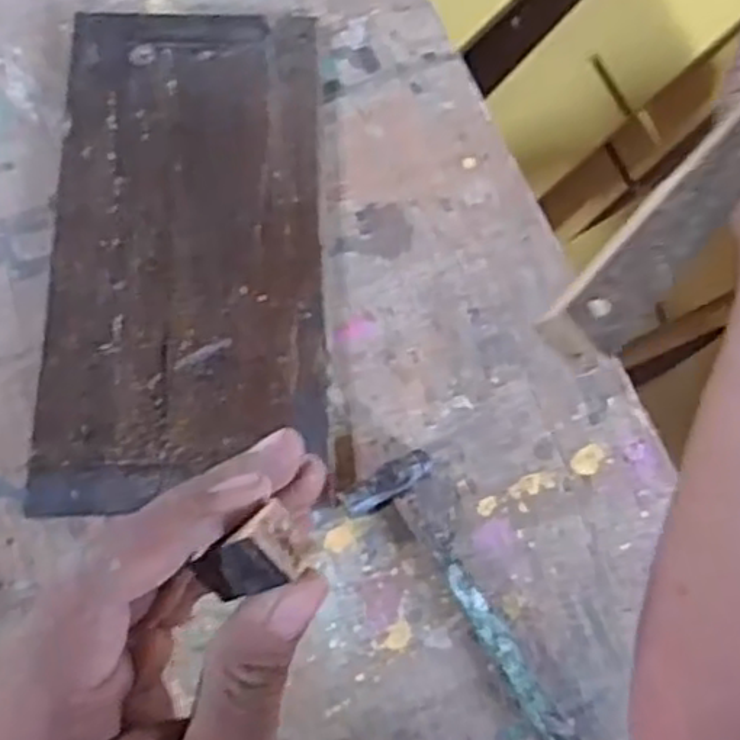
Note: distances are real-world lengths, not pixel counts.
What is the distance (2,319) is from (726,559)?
2.021ft

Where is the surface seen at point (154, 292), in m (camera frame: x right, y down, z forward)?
(-0.176, -0.063, 0.752)

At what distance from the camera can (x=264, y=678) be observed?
0.25 metres

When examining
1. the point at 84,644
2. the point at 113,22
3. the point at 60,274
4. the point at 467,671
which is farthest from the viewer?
the point at 113,22

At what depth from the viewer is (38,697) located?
22.7 cm

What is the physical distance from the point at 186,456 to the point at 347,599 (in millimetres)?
164

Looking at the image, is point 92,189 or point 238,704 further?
point 92,189

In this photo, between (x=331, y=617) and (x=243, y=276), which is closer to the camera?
(x=331, y=617)

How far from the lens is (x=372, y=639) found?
671 millimetres

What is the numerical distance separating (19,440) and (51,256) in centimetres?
16.0

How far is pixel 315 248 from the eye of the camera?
2.574ft

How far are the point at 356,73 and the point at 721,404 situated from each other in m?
0.62

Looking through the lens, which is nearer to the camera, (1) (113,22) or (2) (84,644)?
(2) (84,644)

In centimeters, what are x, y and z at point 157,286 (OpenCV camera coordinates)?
(-17.4, -6.8, 75.4)

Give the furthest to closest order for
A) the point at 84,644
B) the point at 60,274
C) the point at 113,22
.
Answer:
the point at 113,22, the point at 60,274, the point at 84,644

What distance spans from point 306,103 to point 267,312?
0.731 feet

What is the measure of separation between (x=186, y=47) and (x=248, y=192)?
16.9 centimetres

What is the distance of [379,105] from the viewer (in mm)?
856

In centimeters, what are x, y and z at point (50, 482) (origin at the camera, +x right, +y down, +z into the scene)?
(-23.9, 8.4, 68.7)

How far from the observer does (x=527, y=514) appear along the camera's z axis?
27.98 inches

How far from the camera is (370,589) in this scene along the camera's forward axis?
0.69 metres

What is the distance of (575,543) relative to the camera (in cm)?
70.2

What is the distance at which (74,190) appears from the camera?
0.79 meters
